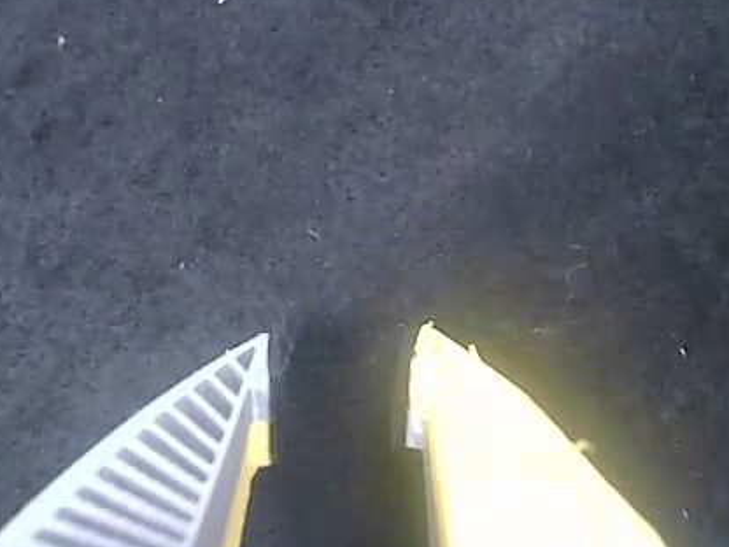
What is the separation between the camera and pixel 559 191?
0.13m

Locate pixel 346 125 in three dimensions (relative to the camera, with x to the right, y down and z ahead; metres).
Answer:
(-0.003, -0.024, 0.128)

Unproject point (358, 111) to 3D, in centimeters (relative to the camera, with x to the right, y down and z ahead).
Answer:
(-0.1, -2.6, 12.8)

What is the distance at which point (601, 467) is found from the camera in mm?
140

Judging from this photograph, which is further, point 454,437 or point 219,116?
point 219,116

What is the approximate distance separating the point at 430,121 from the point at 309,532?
0.236 feet

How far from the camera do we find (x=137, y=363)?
0.13 metres

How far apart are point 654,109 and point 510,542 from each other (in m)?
0.08

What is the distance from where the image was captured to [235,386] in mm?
115

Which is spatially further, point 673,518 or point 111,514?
point 673,518

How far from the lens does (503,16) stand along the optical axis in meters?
0.13

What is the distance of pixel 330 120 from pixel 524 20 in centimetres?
3.6

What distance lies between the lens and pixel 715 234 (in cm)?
13.6

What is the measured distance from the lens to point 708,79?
0.13m

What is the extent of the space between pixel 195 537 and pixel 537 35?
0.09m

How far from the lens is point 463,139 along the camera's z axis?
13.0 cm

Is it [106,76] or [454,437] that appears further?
[106,76]

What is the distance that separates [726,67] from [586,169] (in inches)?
1.13

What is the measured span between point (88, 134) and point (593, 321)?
8.9 cm

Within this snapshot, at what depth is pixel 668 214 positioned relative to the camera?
0.441 ft

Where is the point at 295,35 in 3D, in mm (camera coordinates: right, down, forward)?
(-11, -38, 126)
